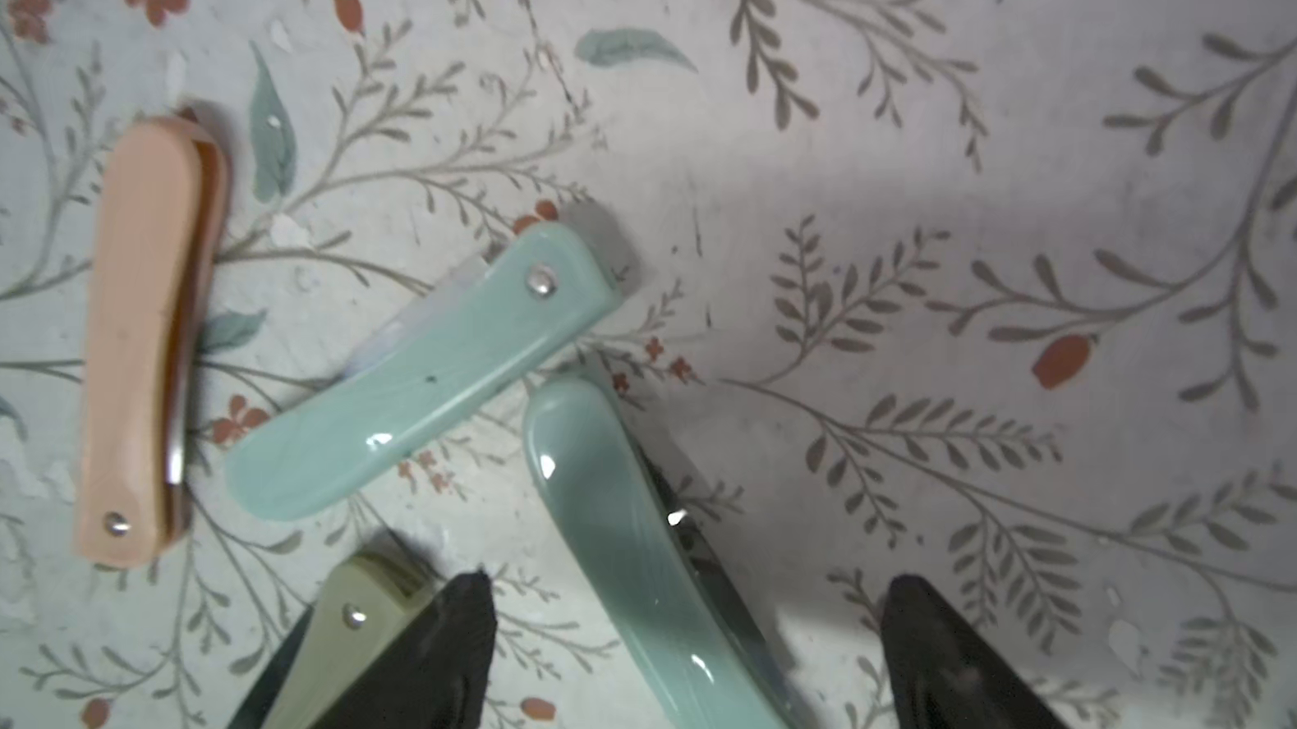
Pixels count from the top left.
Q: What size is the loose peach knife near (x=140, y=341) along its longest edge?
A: approximately 10.2 centimetres
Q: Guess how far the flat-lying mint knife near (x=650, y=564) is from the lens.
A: approximately 10.9 centimetres
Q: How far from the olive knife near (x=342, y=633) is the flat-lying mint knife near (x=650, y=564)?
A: approximately 7.4 centimetres
